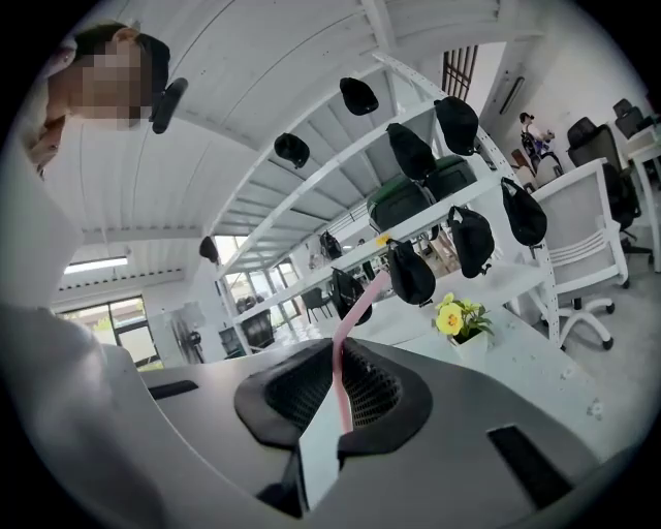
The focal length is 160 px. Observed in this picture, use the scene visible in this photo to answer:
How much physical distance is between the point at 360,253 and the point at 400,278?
0.193m

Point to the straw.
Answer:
(340, 362)

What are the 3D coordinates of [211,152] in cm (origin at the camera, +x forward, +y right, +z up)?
(132.9, -148.4, 131.9)

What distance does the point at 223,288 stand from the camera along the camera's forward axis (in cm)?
122.1

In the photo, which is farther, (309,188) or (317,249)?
(317,249)

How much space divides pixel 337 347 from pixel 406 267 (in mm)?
490

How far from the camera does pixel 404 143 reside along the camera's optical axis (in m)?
0.452

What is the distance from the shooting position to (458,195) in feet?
1.506

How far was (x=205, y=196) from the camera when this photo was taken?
6.104 ft

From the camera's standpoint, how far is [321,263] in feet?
8.547

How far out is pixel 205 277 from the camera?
3.592 metres

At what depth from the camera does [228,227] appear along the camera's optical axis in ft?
4.328

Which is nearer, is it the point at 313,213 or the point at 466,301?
the point at 466,301

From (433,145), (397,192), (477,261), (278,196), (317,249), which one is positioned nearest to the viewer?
(477,261)

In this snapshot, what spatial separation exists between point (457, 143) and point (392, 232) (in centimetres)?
44.0

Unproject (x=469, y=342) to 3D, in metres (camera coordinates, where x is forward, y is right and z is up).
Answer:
(0.234, 0.268, -0.160)

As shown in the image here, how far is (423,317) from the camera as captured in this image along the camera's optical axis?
0.585 m

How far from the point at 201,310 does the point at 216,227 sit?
11.151ft
